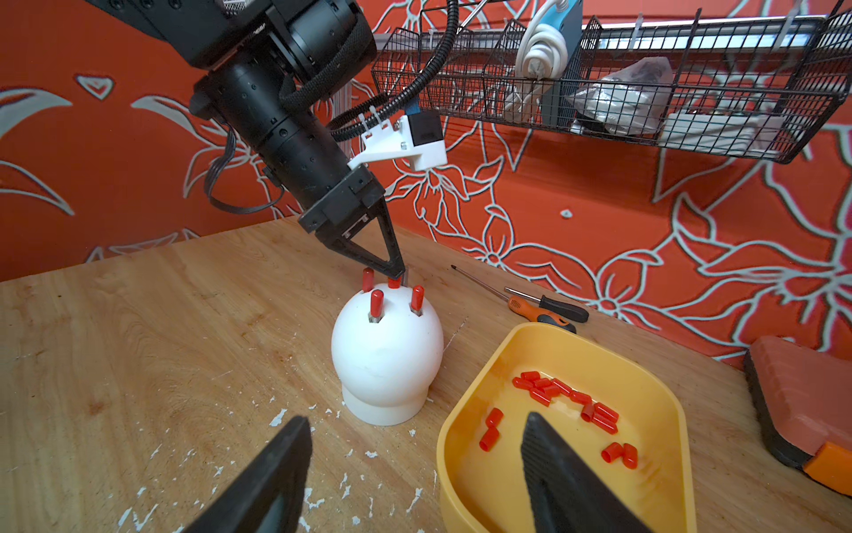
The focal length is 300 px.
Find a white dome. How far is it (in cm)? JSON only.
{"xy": [387, 360], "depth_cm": 27.3}
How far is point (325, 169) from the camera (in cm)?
25.1
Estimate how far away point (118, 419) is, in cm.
28.9
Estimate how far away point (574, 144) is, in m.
0.526
